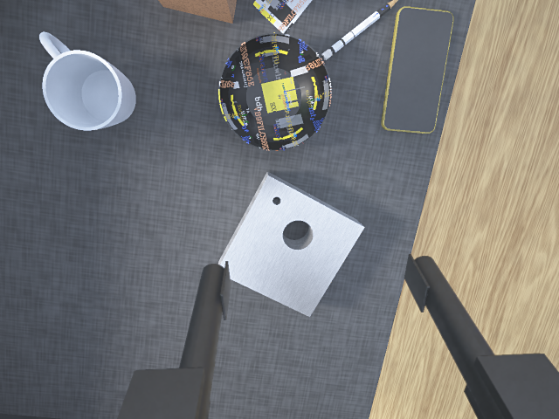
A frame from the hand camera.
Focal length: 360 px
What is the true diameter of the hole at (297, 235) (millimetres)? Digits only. 41
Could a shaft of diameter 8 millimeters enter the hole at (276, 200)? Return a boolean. True
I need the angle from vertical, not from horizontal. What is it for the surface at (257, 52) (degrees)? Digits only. 40
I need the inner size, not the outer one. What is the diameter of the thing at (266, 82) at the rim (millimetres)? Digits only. 135
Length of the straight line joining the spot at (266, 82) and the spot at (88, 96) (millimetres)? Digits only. 232
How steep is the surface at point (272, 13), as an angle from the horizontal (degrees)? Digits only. 0
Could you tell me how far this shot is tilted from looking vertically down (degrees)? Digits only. 13
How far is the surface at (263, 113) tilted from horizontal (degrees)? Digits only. 0
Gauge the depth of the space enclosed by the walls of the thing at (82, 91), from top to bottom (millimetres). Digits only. 68
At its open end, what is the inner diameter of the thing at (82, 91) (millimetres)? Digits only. 79
